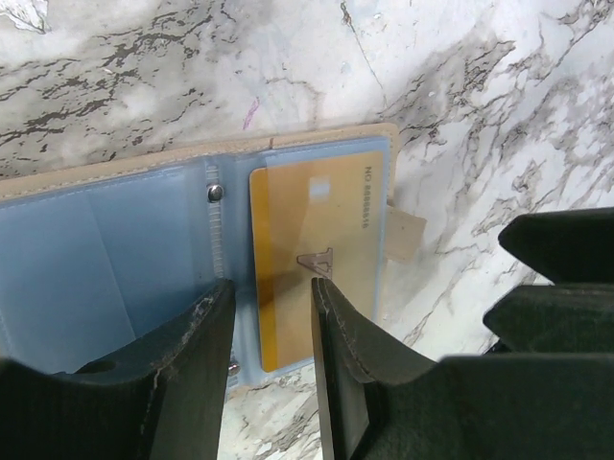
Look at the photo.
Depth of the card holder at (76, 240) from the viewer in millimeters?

111 millimetres.

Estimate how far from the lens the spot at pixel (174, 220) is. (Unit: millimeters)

126 millimetres.

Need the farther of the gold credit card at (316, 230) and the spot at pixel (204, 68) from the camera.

The gold credit card at (316, 230).

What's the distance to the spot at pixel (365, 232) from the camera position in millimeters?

169 millimetres.

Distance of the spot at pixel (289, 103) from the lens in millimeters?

145 millimetres.

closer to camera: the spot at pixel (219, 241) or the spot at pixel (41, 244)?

The spot at pixel (41, 244).

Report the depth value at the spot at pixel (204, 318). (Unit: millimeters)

100 millimetres.

